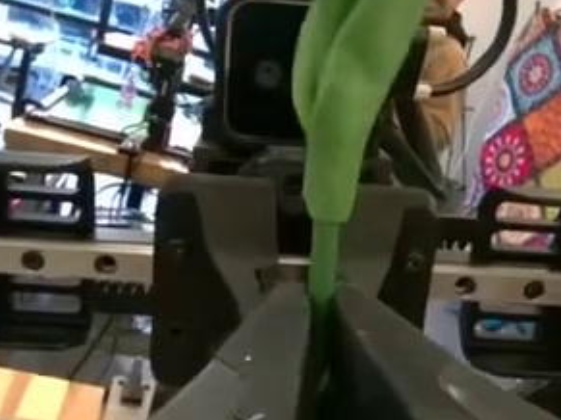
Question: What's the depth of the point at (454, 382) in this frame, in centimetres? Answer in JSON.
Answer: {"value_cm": 7.0}

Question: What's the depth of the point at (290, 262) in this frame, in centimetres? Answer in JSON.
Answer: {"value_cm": 15.1}

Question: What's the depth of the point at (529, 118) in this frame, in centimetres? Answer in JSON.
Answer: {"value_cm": 331.1}

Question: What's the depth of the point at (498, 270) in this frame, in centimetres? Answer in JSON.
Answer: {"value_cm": 17.5}

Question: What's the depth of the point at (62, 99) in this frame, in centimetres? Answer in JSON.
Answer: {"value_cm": 224.7}

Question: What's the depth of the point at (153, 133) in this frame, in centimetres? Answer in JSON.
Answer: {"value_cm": 196.9}

